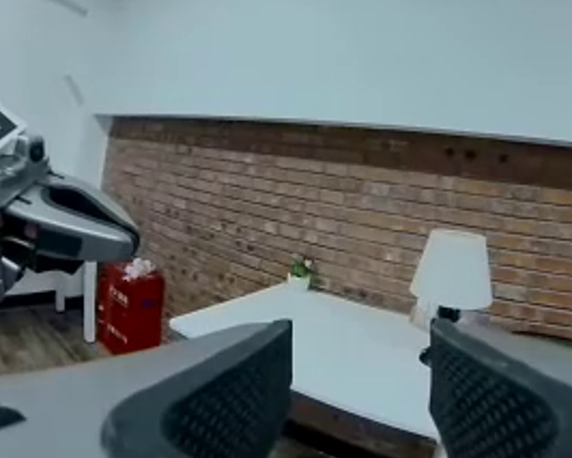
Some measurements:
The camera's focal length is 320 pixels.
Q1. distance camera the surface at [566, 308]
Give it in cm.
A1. 84.0cm

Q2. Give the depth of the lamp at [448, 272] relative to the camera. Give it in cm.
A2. 72.2cm

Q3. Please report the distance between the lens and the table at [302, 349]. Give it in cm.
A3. 89.5cm

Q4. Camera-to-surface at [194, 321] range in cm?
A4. 98.2cm

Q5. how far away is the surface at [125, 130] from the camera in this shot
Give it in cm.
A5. 216.2cm

